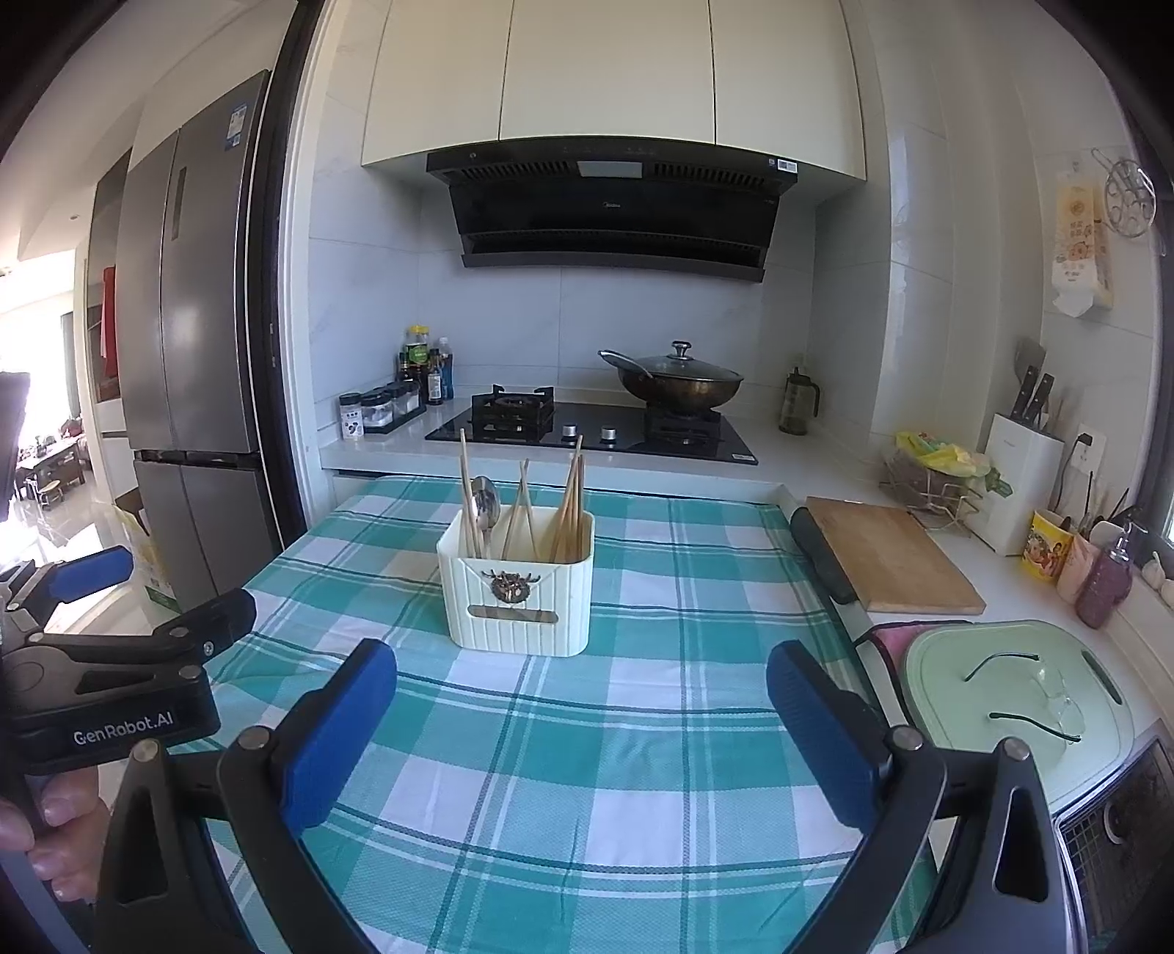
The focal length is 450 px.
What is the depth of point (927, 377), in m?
0.773
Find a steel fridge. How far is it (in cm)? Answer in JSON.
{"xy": [218, 525], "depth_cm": 103.7}
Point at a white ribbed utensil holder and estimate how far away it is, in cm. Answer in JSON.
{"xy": [544, 614], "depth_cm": 46.5}
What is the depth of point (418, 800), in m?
0.310
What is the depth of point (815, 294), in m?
1.142
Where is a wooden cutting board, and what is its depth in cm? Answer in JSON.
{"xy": [899, 571], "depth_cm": 51.0}
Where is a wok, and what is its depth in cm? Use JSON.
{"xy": [679, 382], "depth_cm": 96.7}
